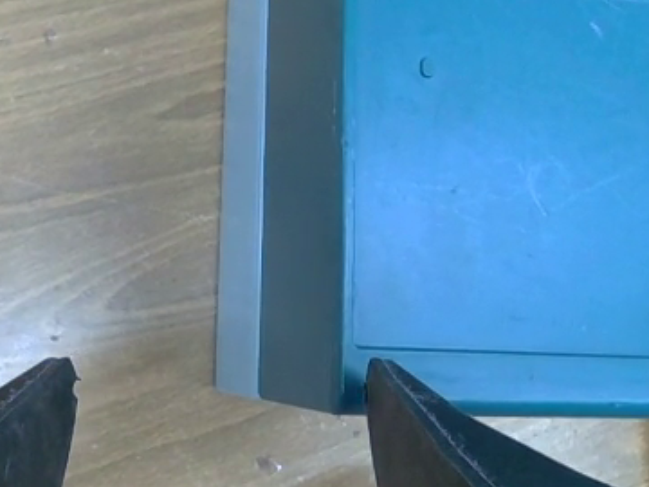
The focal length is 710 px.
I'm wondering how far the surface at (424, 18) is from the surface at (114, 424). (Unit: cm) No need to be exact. Approx. 21 cm
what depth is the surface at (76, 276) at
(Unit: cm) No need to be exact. Approx. 30 cm
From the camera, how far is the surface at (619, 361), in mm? Approx. 181 mm
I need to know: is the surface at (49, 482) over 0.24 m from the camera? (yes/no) No
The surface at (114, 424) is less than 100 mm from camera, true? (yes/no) No
